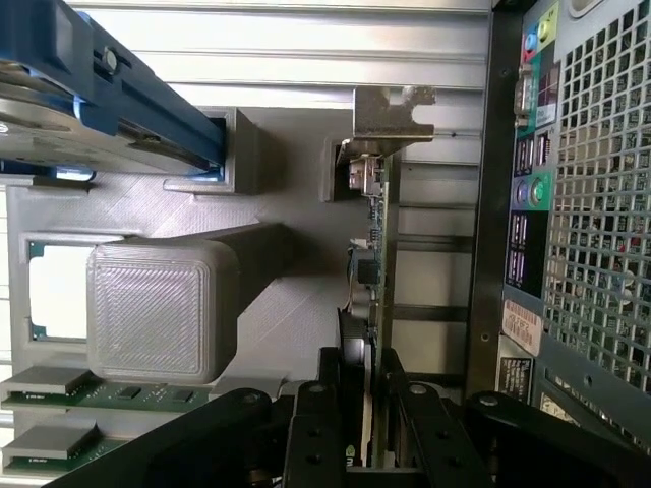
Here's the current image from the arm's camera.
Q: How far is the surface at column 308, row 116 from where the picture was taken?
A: 214 millimeters
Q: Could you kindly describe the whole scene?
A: A wrist camera looks down on a workspace where a black gripper is at an upright circuit board with a metal bracket. On the left, a grey fixture is surrounded by a blue part, a rounded grey block and green circuit boards. On the right is a computer case with a row of coloured ports and a metal mesh panel.
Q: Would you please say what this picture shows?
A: A black gripper is at a circuit board with a metal bracket, with a grey fixture on one side and an open computer case on the other.
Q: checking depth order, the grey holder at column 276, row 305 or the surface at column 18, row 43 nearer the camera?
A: The surface at column 18, row 43
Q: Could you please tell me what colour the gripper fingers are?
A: Black
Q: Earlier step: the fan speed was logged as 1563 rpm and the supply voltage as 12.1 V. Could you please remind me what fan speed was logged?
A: 1563 rpm
